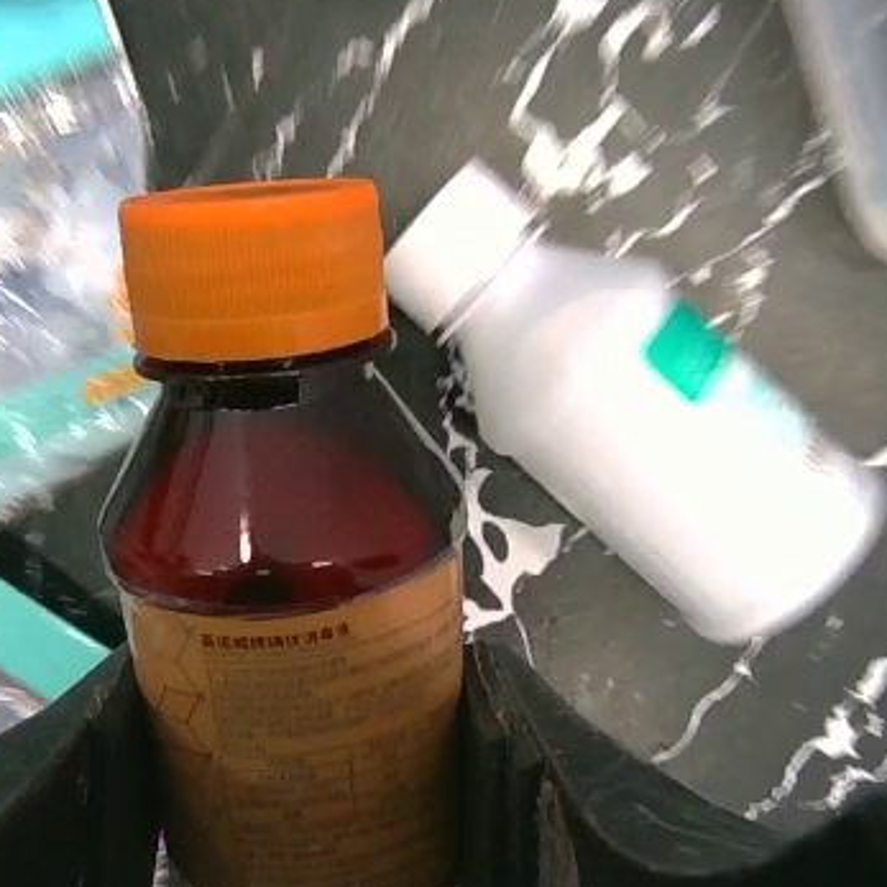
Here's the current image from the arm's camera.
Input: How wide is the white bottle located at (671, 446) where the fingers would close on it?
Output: 40 mm
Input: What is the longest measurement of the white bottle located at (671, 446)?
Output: 99 mm
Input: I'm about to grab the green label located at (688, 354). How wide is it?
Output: 13 mm
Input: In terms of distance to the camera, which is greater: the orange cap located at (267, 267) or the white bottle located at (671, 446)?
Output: the white bottle
